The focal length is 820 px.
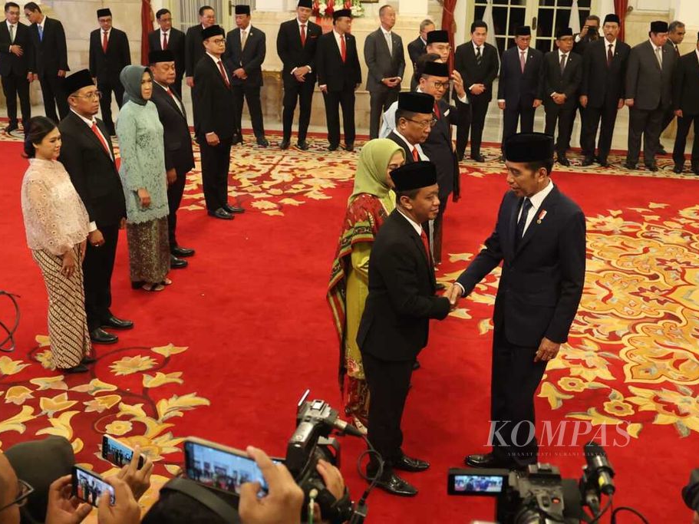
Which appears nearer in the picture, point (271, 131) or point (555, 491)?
point (555, 491)

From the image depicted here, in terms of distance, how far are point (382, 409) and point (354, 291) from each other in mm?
582

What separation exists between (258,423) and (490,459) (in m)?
1.15

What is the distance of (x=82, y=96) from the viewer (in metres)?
4.65

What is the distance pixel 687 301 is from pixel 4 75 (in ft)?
28.9

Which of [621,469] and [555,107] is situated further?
[555,107]

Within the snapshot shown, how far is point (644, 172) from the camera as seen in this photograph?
30.1ft

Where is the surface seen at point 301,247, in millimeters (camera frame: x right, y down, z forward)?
(-388, -117, 6590)

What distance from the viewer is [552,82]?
9313 mm

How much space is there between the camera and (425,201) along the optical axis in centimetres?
328

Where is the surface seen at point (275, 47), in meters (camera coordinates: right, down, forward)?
(-0.99, -2.88, 11.02)

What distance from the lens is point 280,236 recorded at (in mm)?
6839

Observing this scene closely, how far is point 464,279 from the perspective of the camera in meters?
3.62

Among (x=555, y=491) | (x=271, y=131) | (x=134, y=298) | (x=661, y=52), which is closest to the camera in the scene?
(x=555, y=491)

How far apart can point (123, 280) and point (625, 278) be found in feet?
12.0

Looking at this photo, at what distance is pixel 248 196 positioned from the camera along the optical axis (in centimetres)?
796

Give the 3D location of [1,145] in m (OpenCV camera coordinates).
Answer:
(-4.13, -1.39, 9.81)

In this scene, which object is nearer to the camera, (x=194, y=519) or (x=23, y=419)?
(x=194, y=519)

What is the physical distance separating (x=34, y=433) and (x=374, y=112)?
6.69m

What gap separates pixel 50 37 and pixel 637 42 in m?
7.89

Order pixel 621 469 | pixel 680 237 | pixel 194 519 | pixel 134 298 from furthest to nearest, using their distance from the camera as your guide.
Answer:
pixel 680 237 > pixel 134 298 > pixel 621 469 > pixel 194 519

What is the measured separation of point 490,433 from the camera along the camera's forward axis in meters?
3.93

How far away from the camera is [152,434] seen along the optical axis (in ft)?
13.1
